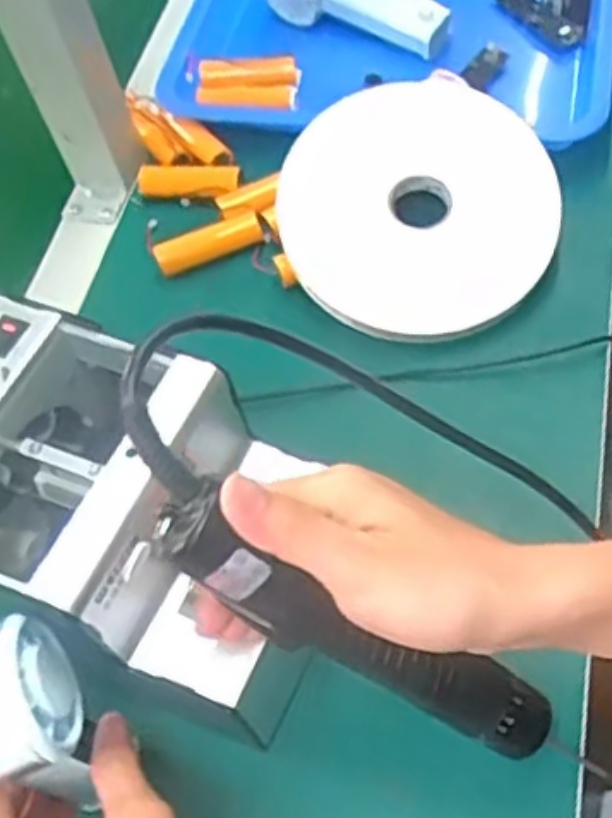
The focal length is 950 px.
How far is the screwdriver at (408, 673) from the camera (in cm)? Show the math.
Edge pixels: (164, 508), (539, 751)
Actual size across the view ≈ 18.2 cm
Size in pixels = sqrt((539 - 164)^2 + (751 - 508)^2) = 447 px
Distance = focal length * actual size / size in pixels = 950 * 18.2 / 447 = 38.7 cm
